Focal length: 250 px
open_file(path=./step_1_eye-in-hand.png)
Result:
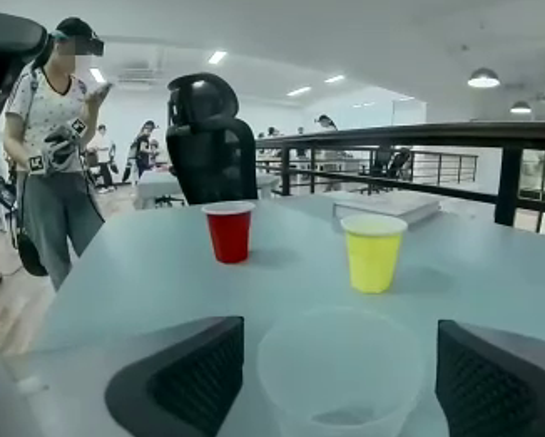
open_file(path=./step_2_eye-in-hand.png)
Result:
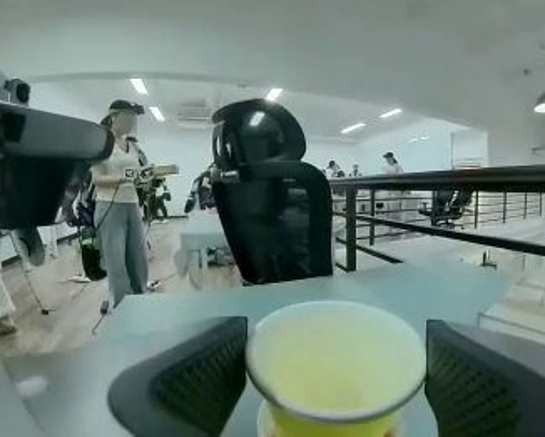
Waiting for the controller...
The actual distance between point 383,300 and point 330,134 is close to 6.17 meters.
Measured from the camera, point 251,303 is 0.47 meters away.
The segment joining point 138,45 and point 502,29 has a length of 4.99 meters.
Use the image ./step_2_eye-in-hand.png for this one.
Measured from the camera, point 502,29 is 2.21 meters away.
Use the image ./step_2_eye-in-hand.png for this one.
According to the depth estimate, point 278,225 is 0.65 meters from the camera.
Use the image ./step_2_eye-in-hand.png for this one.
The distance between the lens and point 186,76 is 2.62 meters.
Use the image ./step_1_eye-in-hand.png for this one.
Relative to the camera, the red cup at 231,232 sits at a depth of 0.36 meters.
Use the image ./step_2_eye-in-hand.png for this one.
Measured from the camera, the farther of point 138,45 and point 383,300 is point 138,45.
